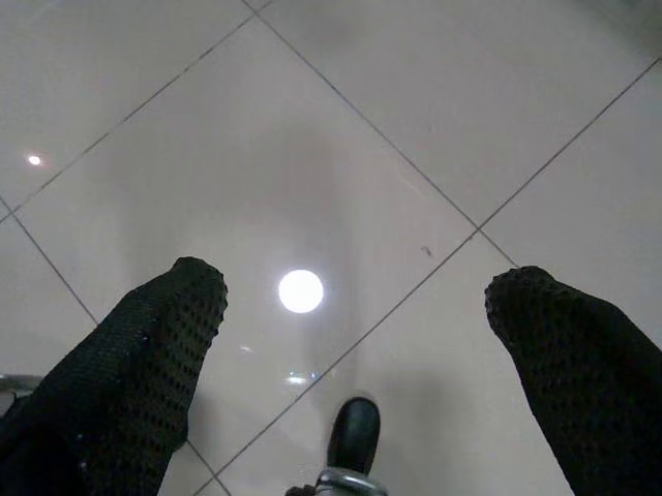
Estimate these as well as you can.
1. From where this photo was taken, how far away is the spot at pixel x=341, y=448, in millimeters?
574
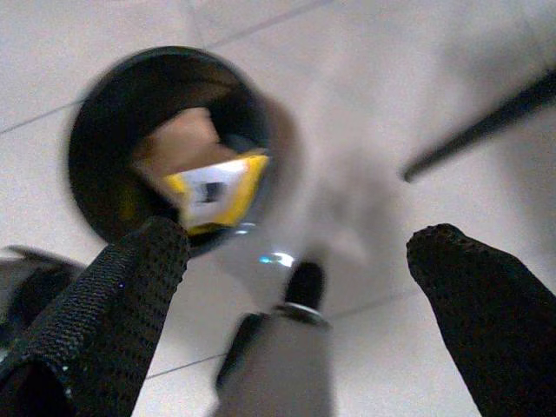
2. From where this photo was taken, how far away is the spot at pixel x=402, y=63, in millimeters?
600
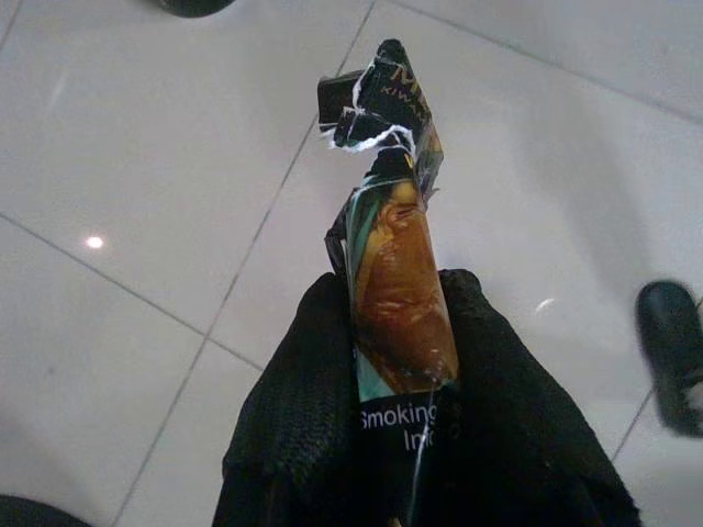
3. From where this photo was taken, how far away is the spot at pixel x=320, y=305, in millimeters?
76
